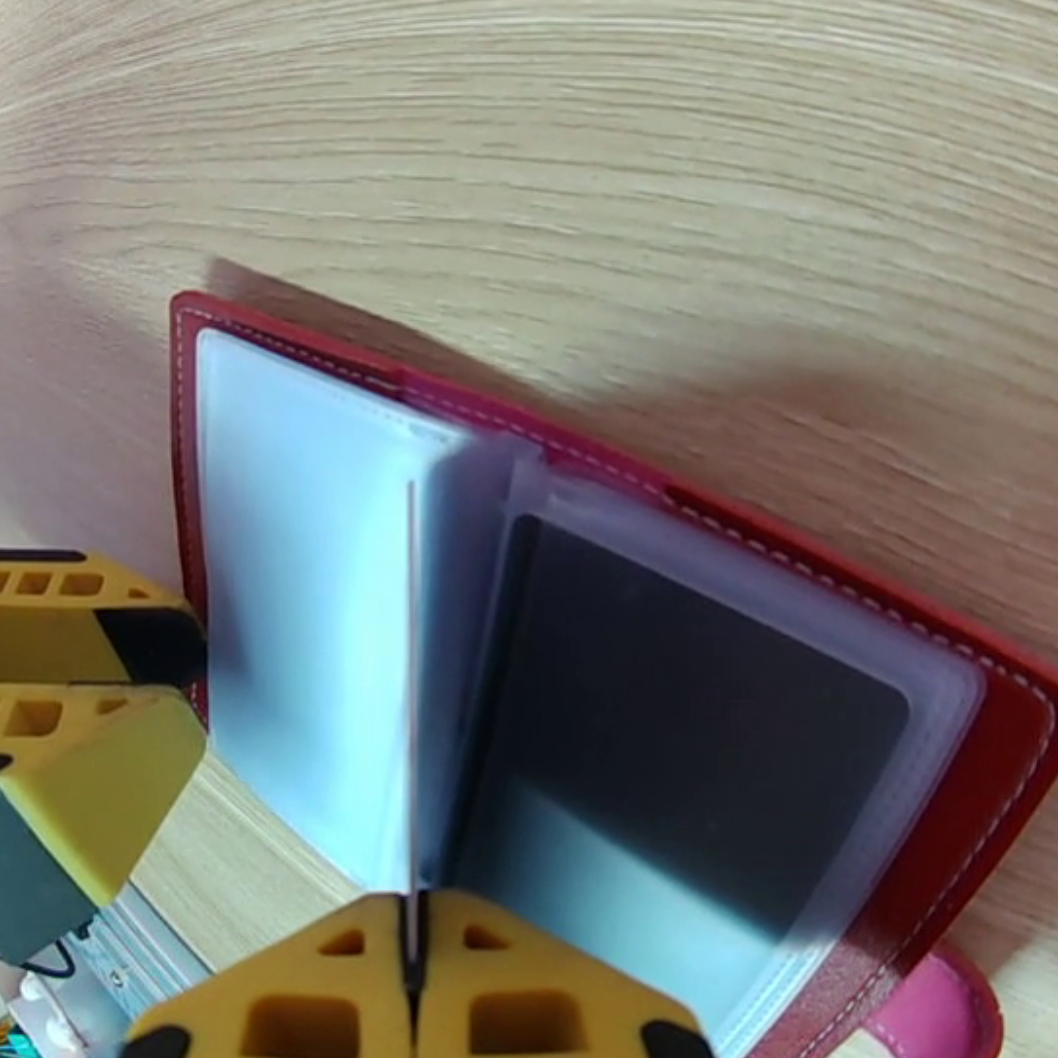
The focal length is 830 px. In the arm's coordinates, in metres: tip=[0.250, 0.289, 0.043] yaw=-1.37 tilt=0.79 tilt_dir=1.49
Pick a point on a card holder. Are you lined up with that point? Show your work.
Card holder: at (1033, 717)
Going straight down, the gripper lands at: (561, 827)
Error right in the image: about 0.057 m
Error up in the image: about 0.034 m
Image right, in the arm's axes = (cos(yaw), sin(yaw)) = (cos(-1.37), sin(-1.37)) = (0.199, -0.980)
Image up, in the arm's axes = (-sin(yaw), cos(yaw)) = (0.980, 0.199)
Move = error right * image right + error up * image up = 0.057 * (0.199, -0.980) + 0.034 * (0.980, 0.199) = (0.045, -0.049) m
New position = tip + move = (0.250, 0.289) + (0.045, -0.049) = (0.295, 0.240) m
Length of the move = sqrt(0.045^2 + (-0.049)^2) = 0.067 m
Lined up (within 0.02 m)? 0.067 >= 0.02, so no
